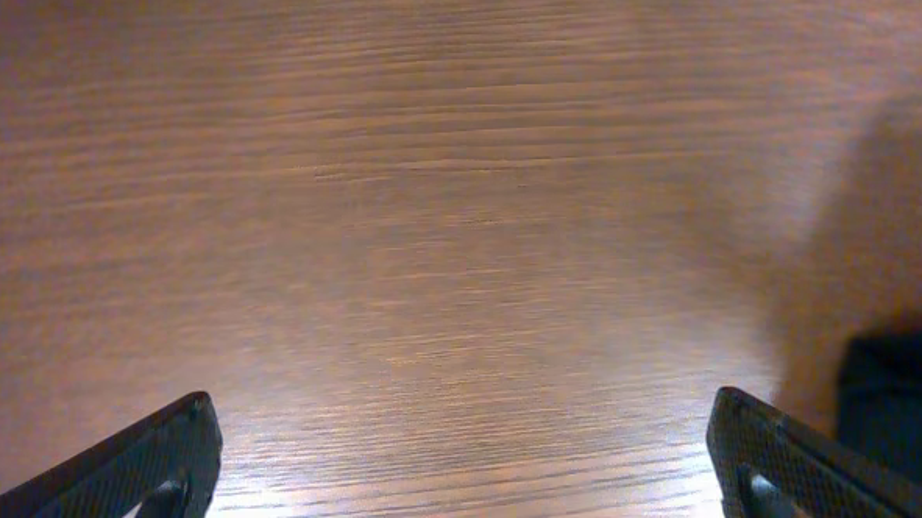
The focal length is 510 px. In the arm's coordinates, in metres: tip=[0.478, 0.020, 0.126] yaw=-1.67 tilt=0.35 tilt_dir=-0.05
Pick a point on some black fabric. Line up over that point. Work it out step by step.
Black fabric: at (900, 401)
Where the gripper would land: (470, 281)
Error right in the picture ≈ 0.202 m
Error up in the picture ≈ -0.055 m
Picture right, in the arm's axes = (cos(yaw), sin(yaw)) = (cos(-1.67), sin(-1.67)) = (-0.099, -0.995)
Picture up, in the arm's axes = (-sin(yaw), cos(yaw)) = (0.995, -0.099)
Move = error right × picture right + error up × picture up = 0.202 × (-0.099, -0.995) + (-0.055) × (0.995, -0.099) = (-0.075, -0.196) m
Target = tip + move = (0.478, 0.020) + (-0.075, -0.196) = (0.403, -0.176) m
Length of the move = √((-0.075)² + (-0.196)²) = 0.210 m
Lined up already (within 0.02 m)? 0.210 ≥ 0.02, so no
